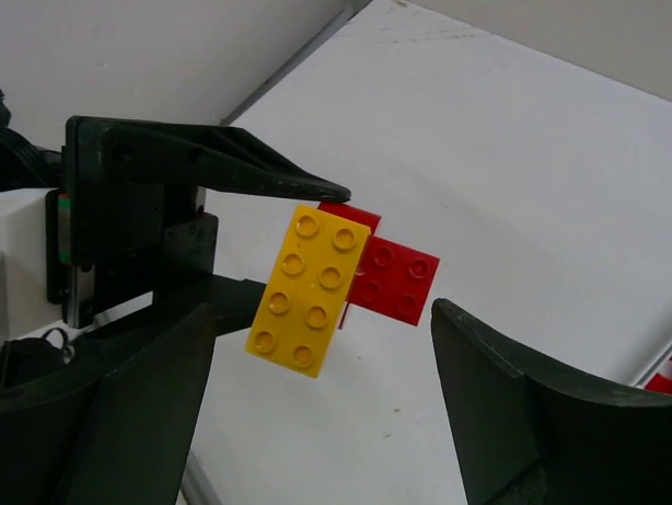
**Could you estimate how far point (x=352, y=198) is from the camera?**
Roughly 59.1cm.

**Which is further into the scene, point (x=248, y=184) or point (x=514, y=62)?**
Point (x=514, y=62) is further.

**Point (x=33, y=344) and point (x=248, y=184): distance?**
Roughly 42.5cm.

**What depth would a depth sensor at the camera report for point (x=463, y=58)?**
Looks like 64.2cm.

**What's the spatial distance between point (x=514, y=62) and point (x=95, y=335)?**
Close to 63.1cm.

**I'd like to know the distance between point (x=463, y=58) and point (x=352, y=198).**
27.8cm or so.

